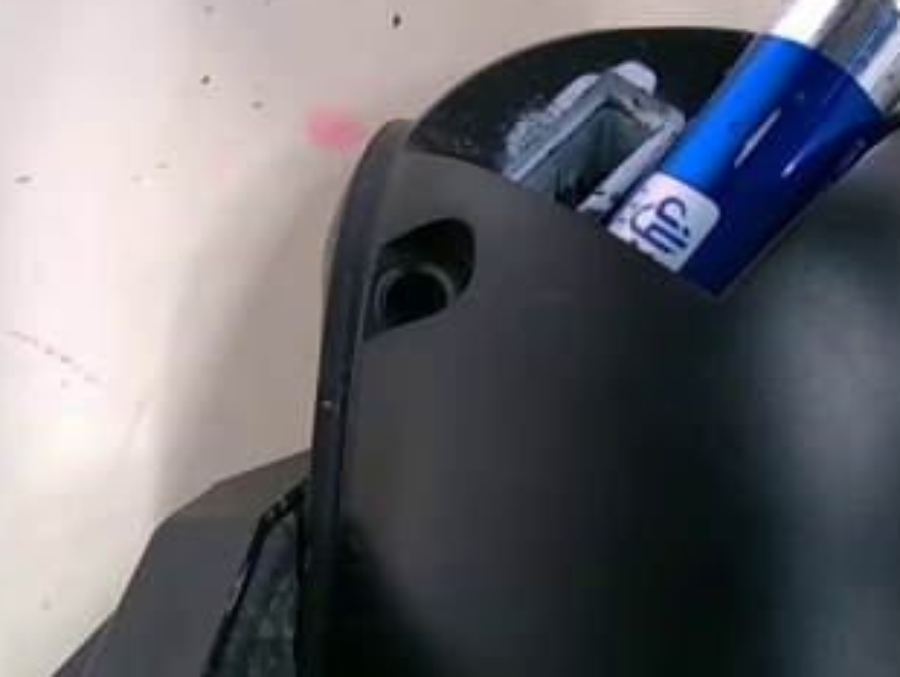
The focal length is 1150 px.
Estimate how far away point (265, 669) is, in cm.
7.1
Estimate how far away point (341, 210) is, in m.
0.09
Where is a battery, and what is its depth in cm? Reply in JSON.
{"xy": [782, 120], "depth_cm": 9.0}
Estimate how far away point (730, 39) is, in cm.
10.2
